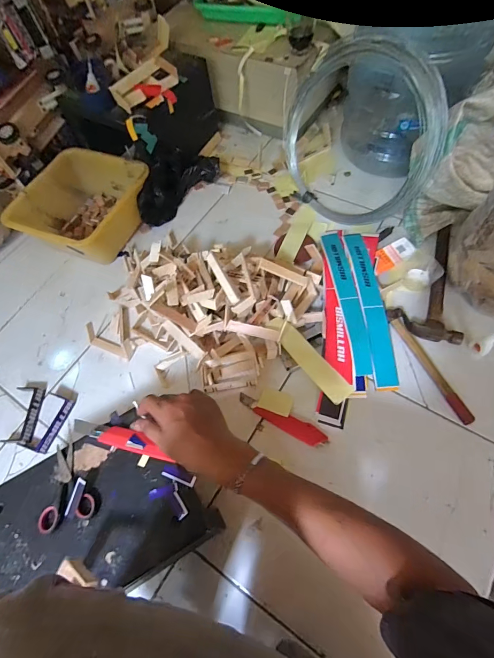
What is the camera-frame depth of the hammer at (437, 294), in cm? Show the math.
Edge pixels: (445, 227), (459, 345)
True span parallel to the image plane ≈ 24.1 cm
Span in the image = sqrt((459 - 445)^2 + (345 - 227)^2) = 119 px
Focal length ≈ 340 px
Distance from the camera = focal length * true span / span in the image = 340 * 24.1 / 119 = 68.9 cm
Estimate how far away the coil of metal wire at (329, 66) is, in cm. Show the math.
Edge pixels: (365, 35), (365, 225)
True span parallel to the image plane ≈ 40.4 cm
Span in the image = 225 - 35 = 190 px
Distance from the camera = focal length * true span / span in the image = 340 * 40.4 / 190 = 72.3 cm
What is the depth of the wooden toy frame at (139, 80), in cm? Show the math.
Edge pixels: (119, 105), (175, 67)
True span parallel to the image plane ≈ 15.3 cm
Span in the image = sqrt((175 - 119)^2 + (105 - 67)^2) = 68 px
Distance from the camera = focal length * true span / span in the image = 340 * 15.3 / 68 = 76.5 cm
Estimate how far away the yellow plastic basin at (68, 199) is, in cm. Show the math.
Edge pixels: (25, 186), (138, 229)
True span parallel to the image plane ≈ 29.4 cm
Span in the image = sqrt((138 - 25)^2 + (229 - 186)^2) = 121 px
Distance from the camera = focal length * true span / span in the image = 340 * 29.4 / 121 = 82.6 cm
